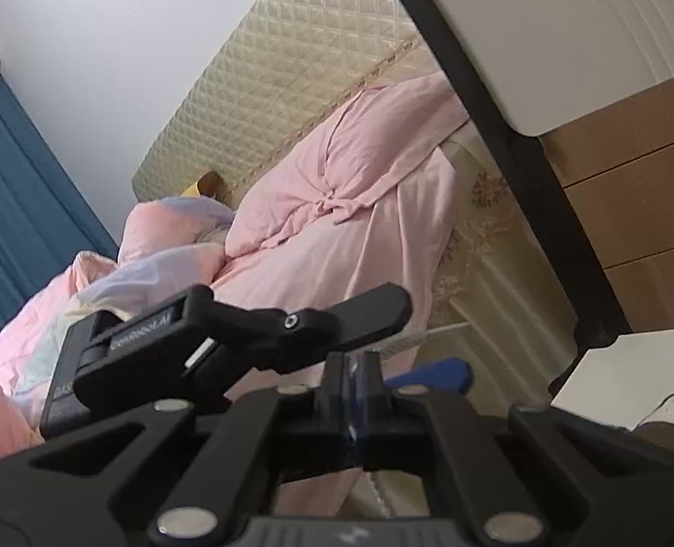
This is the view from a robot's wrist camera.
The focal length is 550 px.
**Question:** Along the viewing direction, how far away is the spot at pixel 218,147?
**Answer:** Somewhere near 174.4 cm.

**Question:** Where along the depth axis is the spot at pixel 437,259, counting from the camera?
**Answer:** The camera is 75.4 cm from the spot at pixel 437,259.

**Question:** distance camera the spot at pixel 661,315
**Answer:** Approximately 75.2 cm.

**Question:** Let me know the depth of the spot at pixel 49,169.
**Answer:** Approximately 309.0 cm.

**Question:** Camera distance of the spot at pixel 138,300?
**Answer:** About 103.1 cm.

**Question:** i need the depth for the spot at pixel 604,135
**Answer:** Approximately 64.6 cm.

**Question:** Find the depth of the spot at pixel 628,263.
**Answer:** 73.9 cm.

